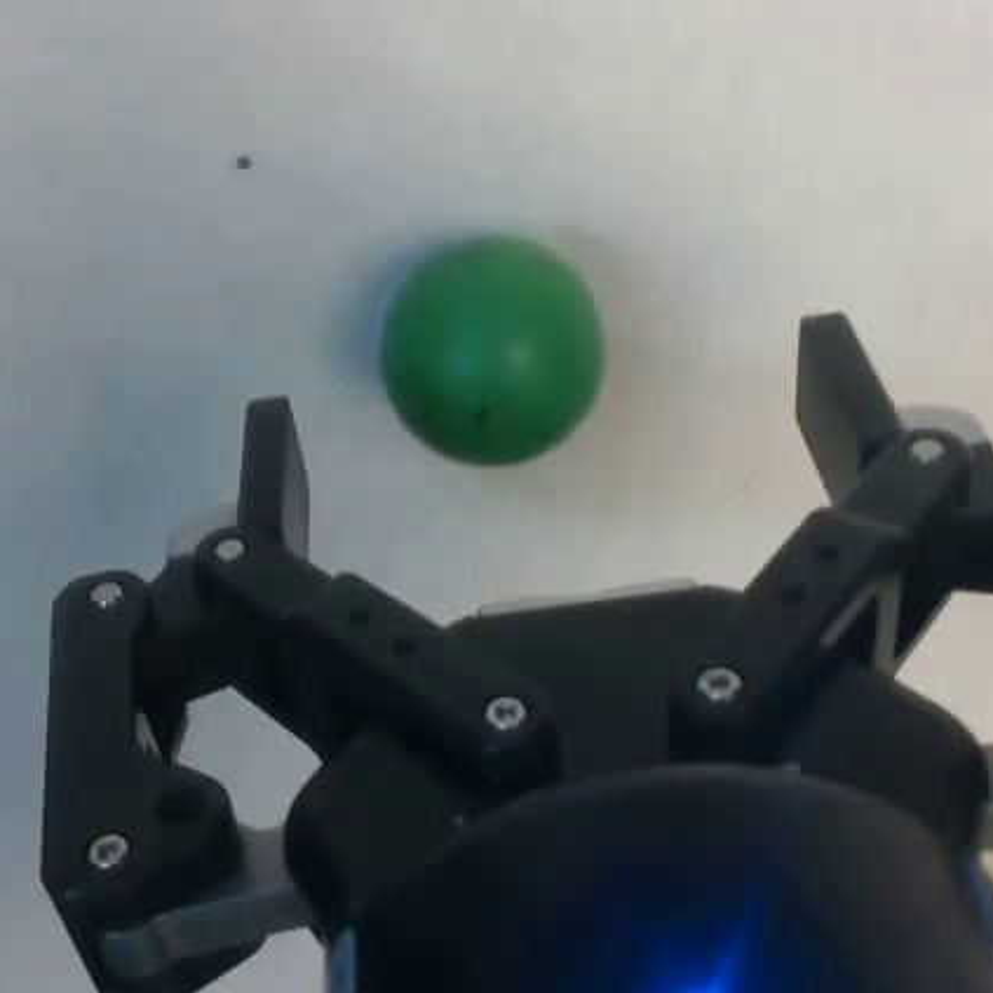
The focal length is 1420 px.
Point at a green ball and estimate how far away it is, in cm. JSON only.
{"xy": [491, 350], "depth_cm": 25.7}
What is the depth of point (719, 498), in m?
0.325
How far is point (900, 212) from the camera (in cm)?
28.3
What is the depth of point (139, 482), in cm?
32.7
